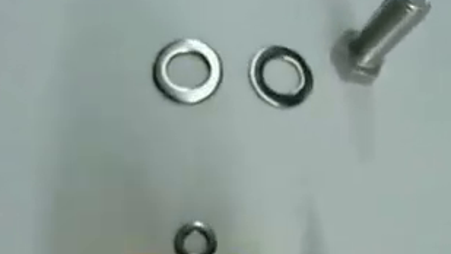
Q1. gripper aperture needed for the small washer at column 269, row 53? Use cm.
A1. 3.5 centimetres wide.

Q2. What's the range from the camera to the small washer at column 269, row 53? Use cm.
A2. Estimated at 16.0 centimetres.

